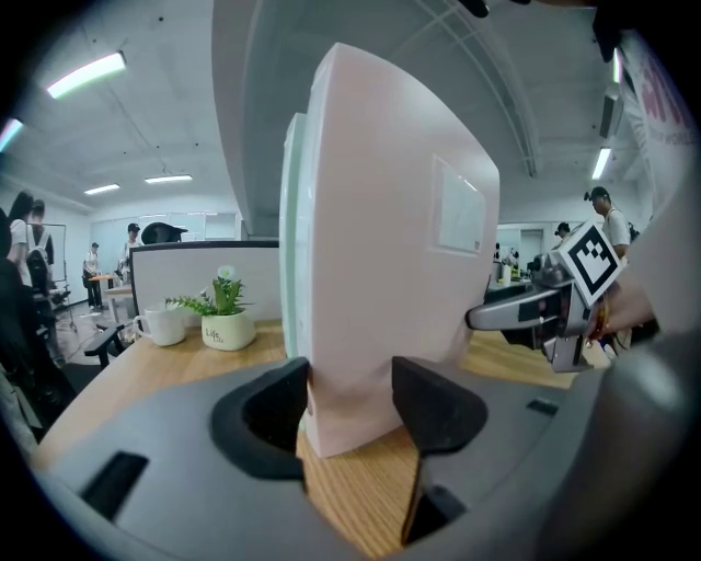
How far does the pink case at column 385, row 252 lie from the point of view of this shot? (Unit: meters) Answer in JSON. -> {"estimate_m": 0.088}
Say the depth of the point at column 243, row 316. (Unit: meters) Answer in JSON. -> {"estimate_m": 0.332}
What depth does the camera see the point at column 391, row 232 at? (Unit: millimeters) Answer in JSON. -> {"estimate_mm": 87}
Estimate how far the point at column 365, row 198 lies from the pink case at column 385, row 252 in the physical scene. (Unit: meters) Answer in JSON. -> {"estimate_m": 0.030}
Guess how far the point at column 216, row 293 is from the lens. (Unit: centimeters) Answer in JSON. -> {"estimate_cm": 29.5}
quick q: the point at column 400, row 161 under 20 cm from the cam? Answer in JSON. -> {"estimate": true}
